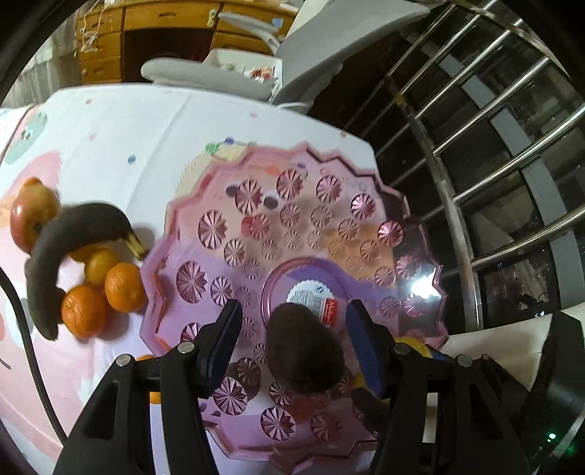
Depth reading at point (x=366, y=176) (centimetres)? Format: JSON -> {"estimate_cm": 21.6}
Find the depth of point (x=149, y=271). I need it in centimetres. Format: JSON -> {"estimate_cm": 11.0}
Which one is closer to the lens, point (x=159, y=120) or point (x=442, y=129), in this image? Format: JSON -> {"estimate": "point (x=159, y=120)"}
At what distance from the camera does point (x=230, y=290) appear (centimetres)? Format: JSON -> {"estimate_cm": 17.5}
